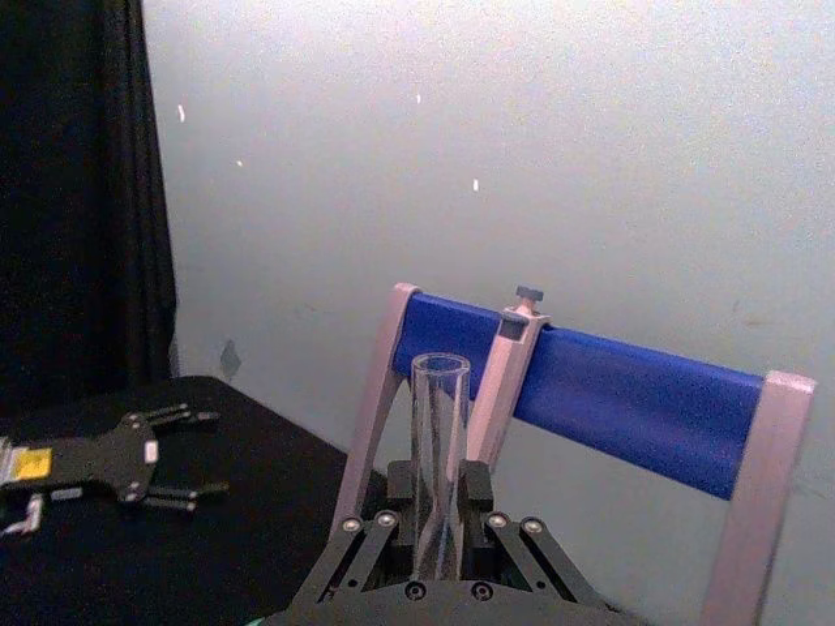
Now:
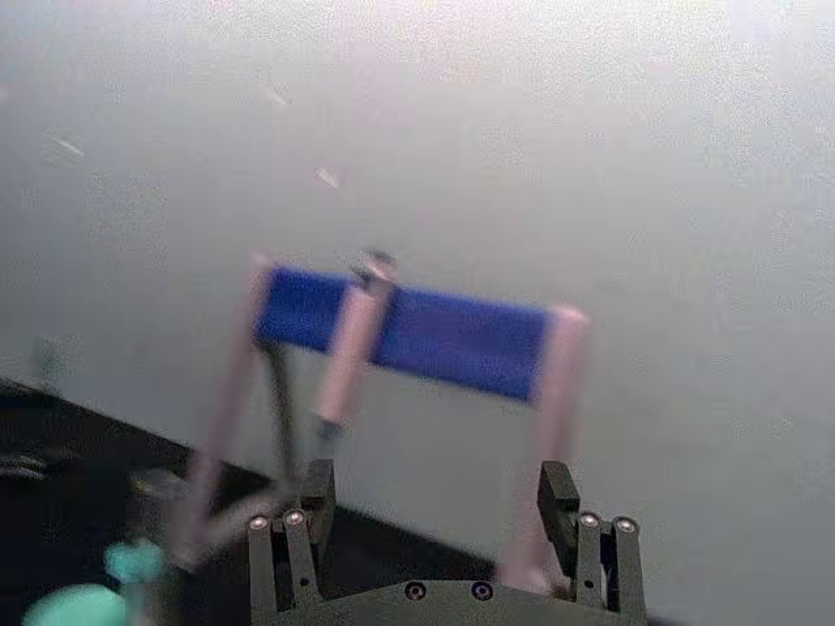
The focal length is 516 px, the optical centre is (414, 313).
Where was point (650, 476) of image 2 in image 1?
out of view
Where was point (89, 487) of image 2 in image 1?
[252, 489]
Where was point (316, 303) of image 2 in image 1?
[453, 337]
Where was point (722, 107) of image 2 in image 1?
out of view
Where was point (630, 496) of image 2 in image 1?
out of view
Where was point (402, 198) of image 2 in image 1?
[557, 203]
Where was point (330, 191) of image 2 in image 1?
[475, 196]
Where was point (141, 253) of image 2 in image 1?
[297, 261]
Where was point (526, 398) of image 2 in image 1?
[714, 487]
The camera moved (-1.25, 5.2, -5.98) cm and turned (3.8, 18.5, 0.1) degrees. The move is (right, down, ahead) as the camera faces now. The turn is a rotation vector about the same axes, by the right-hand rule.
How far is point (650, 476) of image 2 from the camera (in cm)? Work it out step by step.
In image 1: out of view, so can't triangulate
Depth by eye ≈ 45.2 cm
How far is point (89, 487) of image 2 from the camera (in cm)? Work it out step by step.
In image 1: (252, 489)
Lens distortion: small
Corrected for the turn = (252, 489) rotated by (-3.8, -18.5, -0.1) degrees = (32, 565)
Shift in y = 565 - 487 = 78 px
Pixels from centre = 565 - 313 = 252 px
Depth = (focal length * move down - pixels from centre * move ahead) / shift = (516 * 5.2 - 252 * (-5.98)) / 78 = (2683.2 - (-1506.96)) / 78 = 4190.16 / 78 = 53.7 cm
